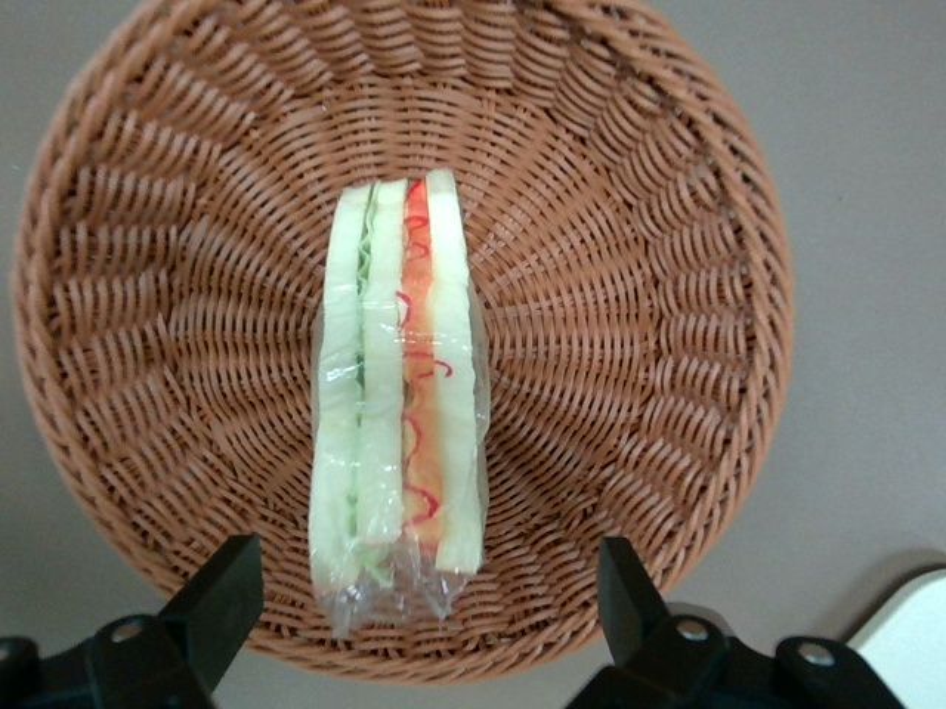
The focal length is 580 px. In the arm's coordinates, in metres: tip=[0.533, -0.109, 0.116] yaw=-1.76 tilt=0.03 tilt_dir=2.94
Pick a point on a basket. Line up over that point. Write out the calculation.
Basket: at (201, 151)
Spot straight below the gripper: (434, 545)
Offset right in the picture ≈ -0.099 m
Offset up in the picture ≈ 0.123 m
Picture right, in the arm's axes = (cos(yaw), sin(yaw)) = (cos(-1.76), sin(-1.76)) = (-0.188, -0.982)
Picture up, in the arm's axes = (-sin(yaw), cos(yaw)) = (0.982, -0.188)
Move = offset right × picture right + offset up × picture up = -0.099 × (-0.188, -0.982) + 0.123 × (0.982, -0.188) = (0.139, 0.074) m
New position = tip + move = (0.533, -0.109) + (0.139, 0.074) = (0.672, -0.035) m
Distance to move = √(0.139² + 0.074²) = 0.157 m
Already lined up (within 0.02 m)? 0.157 ≥ 0.02, so no
